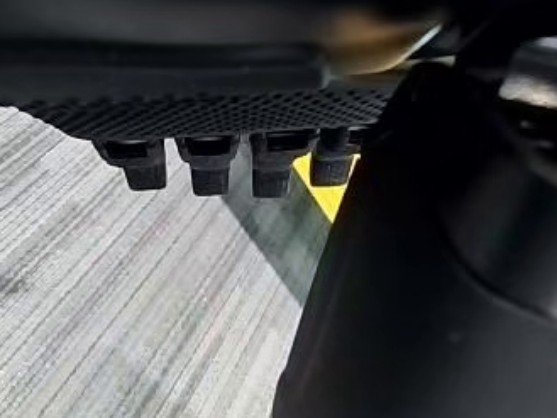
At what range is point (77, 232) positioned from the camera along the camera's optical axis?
1.867 feet

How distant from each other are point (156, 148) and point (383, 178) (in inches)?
3.16

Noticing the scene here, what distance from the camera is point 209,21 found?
5.3 cm

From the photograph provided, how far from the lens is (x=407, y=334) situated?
6.9cm

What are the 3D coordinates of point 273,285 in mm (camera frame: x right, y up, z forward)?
(-10, -118, 813)

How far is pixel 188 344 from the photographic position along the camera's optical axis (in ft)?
2.176

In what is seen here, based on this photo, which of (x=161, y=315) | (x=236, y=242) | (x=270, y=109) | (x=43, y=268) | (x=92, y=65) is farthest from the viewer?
(x=236, y=242)

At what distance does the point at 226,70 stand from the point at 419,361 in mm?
44

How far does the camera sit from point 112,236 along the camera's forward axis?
606mm

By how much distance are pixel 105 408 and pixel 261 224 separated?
0.361 meters

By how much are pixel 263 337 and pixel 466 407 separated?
725 millimetres

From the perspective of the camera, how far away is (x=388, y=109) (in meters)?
0.072

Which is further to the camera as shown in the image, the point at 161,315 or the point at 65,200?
the point at 161,315

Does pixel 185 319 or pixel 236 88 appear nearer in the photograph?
pixel 236 88

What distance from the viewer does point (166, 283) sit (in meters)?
0.654

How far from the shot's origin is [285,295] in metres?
0.831

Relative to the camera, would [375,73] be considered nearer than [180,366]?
Yes

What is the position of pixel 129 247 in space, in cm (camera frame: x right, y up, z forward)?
(-18.4, -4.9, 62.0)

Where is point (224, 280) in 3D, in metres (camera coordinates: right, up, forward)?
(-0.078, -0.101, 0.733)

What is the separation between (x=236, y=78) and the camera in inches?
2.44

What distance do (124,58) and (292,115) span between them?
1.37 inches

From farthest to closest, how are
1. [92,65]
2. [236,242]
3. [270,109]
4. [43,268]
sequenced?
[236,242] > [43,268] > [270,109] > [92,65]
